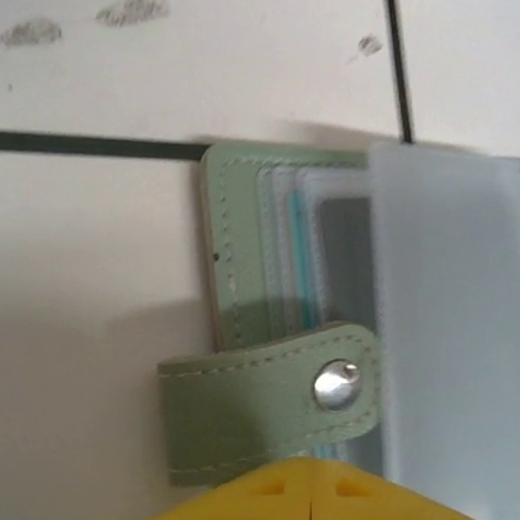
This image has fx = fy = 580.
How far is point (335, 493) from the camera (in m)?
0.080
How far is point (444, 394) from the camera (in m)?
0.127
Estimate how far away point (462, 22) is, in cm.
15.8
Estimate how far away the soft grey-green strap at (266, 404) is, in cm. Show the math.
True size ≈ 4.0 cm
Endpoints: (165, 427), (380, 380)
Apparent size = √((380 - 165)² + (427 - 380)²) = 220 px
Depth = focal length × true size / apparent size = 580 × 4.0 / 220 = 10.5 cm
